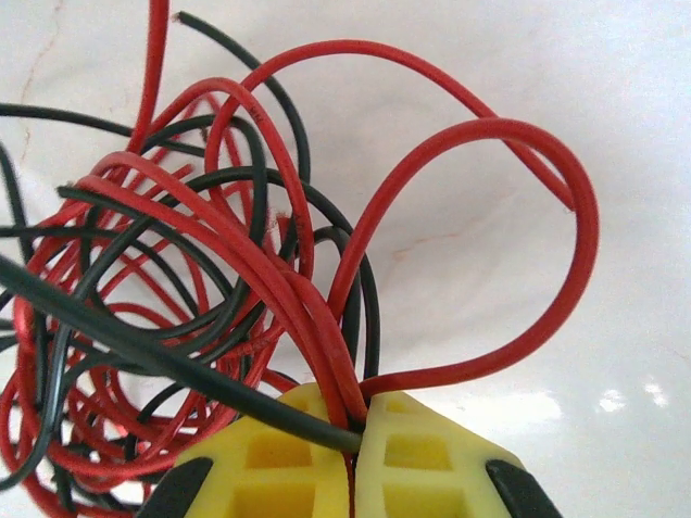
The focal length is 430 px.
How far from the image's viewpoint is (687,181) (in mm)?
124

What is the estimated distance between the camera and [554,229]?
0.14 m

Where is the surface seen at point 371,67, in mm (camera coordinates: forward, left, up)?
(141, -8, 63)

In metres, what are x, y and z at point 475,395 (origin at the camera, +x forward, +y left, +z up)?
(0.149, -0.045, -0.048)

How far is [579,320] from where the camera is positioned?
0.14 meters

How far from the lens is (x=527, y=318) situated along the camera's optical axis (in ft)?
0.46

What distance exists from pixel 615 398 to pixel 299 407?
0.373 ft

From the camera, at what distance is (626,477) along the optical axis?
141 millimetres

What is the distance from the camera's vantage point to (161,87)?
160 millimetres

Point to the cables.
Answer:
(215,261)

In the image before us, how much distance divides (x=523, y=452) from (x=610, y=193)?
0.300ft

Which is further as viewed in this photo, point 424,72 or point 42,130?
point 42,130

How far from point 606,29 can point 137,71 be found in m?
0.16

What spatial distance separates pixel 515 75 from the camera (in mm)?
131

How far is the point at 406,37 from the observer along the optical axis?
13.7cm

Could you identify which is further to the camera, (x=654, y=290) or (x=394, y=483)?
(x=654, y=290)
